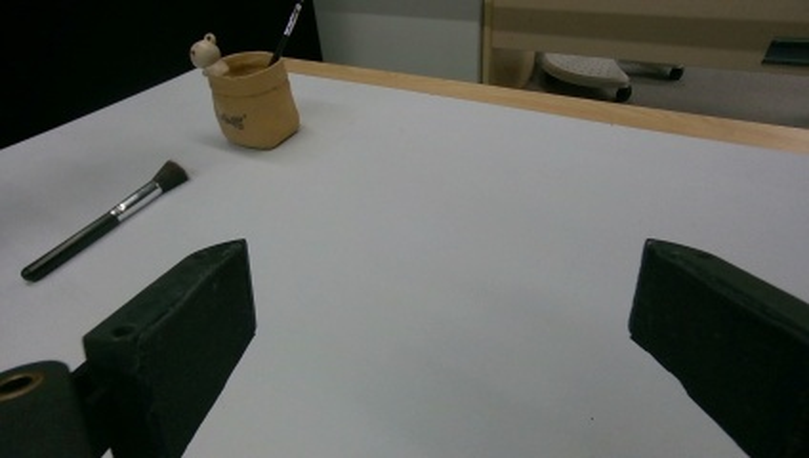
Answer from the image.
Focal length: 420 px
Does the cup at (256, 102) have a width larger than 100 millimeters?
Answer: No
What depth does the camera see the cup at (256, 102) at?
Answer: Around 393 millimeters
